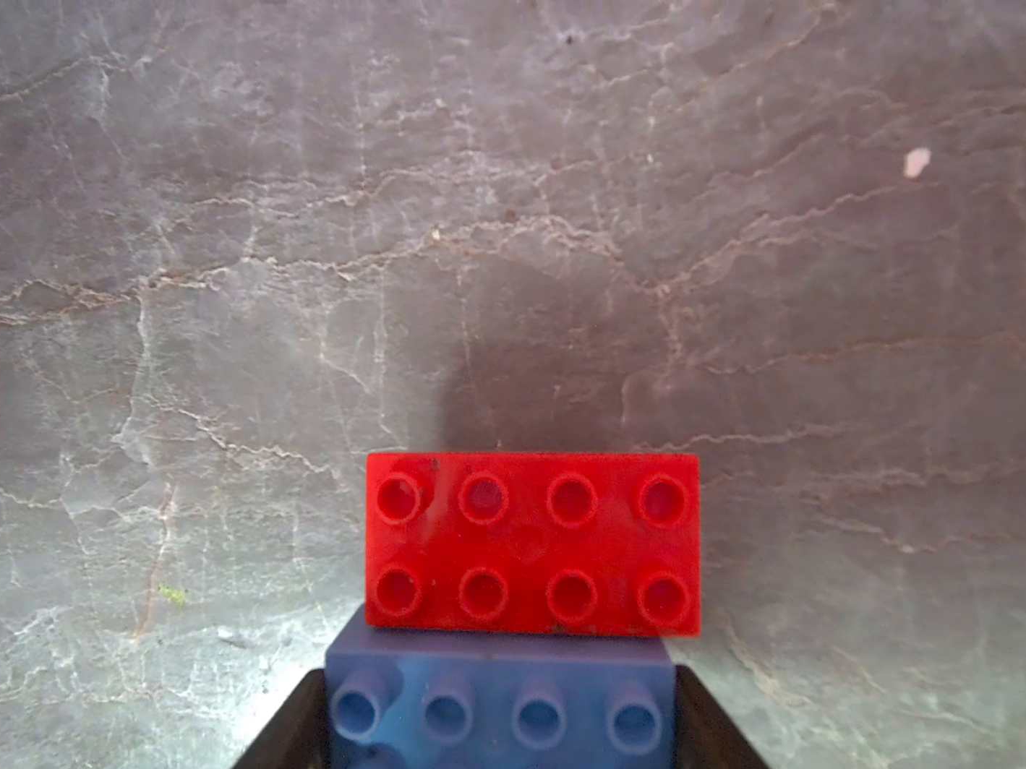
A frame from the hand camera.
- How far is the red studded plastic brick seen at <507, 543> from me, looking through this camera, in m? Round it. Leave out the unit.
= 0.09
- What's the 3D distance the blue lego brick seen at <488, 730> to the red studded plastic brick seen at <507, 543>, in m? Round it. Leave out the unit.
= 0.03
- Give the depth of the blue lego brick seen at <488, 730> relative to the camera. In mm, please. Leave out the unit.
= 86
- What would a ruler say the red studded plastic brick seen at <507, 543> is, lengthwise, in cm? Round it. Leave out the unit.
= 6
